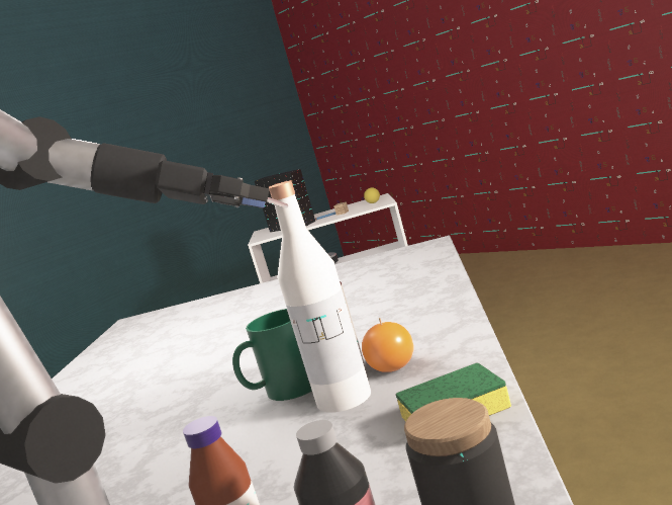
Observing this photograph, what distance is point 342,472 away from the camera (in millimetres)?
524

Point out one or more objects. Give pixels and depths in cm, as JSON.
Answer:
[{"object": "bottle", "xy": [328, 472], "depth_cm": 52.2}, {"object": "jar", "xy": [457, 456], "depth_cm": 53.1}]

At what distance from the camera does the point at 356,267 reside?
5.224 ft

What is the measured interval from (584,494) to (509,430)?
126.0cm

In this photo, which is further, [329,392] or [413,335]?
[413,335]

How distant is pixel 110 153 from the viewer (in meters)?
0.694

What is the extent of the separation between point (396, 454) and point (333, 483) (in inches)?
9.25

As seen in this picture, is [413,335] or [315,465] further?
[413,335]

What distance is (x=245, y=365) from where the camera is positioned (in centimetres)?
114.8

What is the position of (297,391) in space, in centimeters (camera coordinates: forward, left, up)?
(95.9, 5.5, -19.6)

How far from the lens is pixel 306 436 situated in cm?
52.8

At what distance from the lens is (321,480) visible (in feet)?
1.706

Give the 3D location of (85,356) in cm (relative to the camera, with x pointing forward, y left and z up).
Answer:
(149.2, 55.8, -23.2)

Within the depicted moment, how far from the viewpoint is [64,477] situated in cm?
51.4

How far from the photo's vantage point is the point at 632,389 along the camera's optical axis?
2249mm

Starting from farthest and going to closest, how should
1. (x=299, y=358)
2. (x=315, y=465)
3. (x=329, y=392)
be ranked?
1. (x=299, y=358)
2. (x=329, y=392)
3. (x=315, y=465)

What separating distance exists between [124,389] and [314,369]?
1.608ft

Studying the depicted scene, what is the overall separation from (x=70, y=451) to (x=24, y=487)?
0.487 m
